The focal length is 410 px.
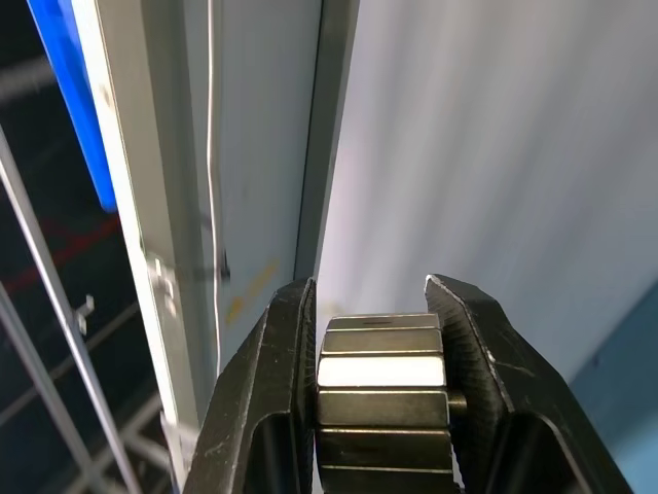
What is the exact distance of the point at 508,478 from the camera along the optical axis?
0.06 meters

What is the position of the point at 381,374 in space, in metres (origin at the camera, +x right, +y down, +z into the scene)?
(0.010, 0.022, 0.073)

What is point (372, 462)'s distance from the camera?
0.07m

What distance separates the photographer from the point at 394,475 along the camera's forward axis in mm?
70

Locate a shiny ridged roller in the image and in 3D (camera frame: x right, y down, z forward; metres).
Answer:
[380, 395], at (0.010, 0.026, 0.071)

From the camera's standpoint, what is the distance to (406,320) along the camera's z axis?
0.08 m

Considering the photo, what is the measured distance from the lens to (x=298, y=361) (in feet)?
0.22

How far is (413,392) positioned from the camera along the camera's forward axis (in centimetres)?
7.0

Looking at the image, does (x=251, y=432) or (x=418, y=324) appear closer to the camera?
(x=251, y=432)

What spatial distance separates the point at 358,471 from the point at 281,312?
32 millimetres

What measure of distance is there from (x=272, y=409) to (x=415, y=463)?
0.03 metres

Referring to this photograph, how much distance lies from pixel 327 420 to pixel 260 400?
0.055ft

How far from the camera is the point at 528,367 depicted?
0.209ft

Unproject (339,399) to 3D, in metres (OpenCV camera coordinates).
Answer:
(0.003, 0.027, 0.073)

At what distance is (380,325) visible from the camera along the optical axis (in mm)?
82
